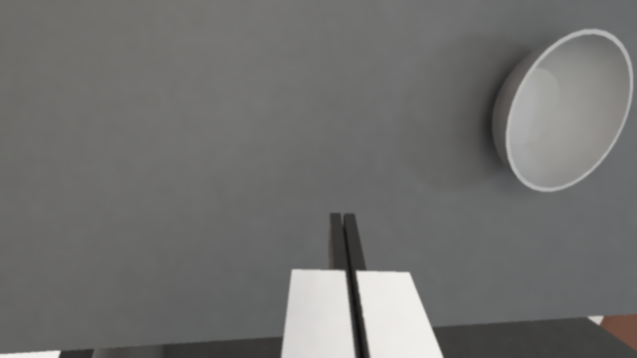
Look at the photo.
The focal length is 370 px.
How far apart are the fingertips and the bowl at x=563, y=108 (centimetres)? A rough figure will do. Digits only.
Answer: 27
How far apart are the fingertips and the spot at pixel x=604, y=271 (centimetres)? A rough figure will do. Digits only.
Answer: 43
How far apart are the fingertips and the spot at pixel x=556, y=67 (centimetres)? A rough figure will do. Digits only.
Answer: 26
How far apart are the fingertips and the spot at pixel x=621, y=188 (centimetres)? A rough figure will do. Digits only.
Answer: 39
